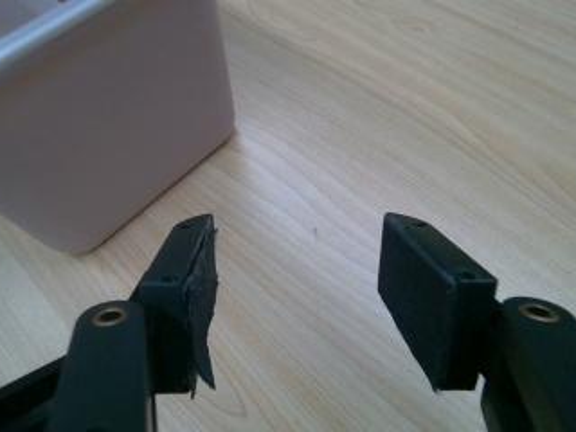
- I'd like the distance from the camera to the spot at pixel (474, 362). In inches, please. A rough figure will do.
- Approximately 3 in
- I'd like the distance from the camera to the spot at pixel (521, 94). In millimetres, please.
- Approximately 291 mm
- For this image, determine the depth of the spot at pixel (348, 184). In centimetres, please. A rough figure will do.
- Approximately 26 cm
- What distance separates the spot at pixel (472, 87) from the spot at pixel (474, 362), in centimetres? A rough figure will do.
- Approximately 27 cm
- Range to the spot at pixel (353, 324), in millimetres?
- Approximately 214 mm
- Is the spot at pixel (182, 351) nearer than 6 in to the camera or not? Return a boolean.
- True
